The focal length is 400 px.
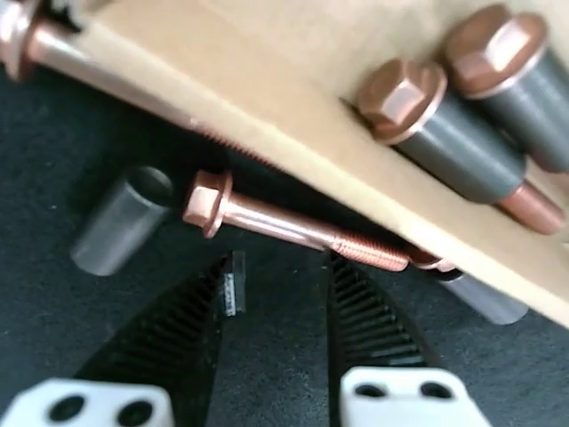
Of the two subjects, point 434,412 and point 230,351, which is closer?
point 434,412

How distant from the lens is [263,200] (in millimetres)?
121

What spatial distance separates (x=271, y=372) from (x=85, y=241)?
0.089m

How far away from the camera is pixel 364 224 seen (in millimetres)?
126

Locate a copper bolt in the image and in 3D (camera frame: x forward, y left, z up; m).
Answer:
[285, 226], at (0.118, -0.003, -0.005)

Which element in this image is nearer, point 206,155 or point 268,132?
point 268,132

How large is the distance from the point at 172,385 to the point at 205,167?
0.195 feet

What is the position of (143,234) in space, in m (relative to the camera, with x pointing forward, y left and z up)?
(0.115, 0.038, -0.007)

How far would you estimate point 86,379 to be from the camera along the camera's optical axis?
0.258ft

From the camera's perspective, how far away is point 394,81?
97mm

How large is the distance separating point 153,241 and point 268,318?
5.0 cm

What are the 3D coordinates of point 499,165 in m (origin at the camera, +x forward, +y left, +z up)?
(0.106, -0.058, 0.011)

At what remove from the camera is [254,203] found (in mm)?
115

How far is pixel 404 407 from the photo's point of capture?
0.070m

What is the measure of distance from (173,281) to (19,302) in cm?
6.0

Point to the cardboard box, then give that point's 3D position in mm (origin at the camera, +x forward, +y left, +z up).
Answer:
(267,98), at (78, 2, 21)

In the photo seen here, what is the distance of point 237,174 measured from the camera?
11.9 centimetres

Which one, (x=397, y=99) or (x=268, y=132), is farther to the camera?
(x=397, y=99)

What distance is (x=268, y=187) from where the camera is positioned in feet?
0.395
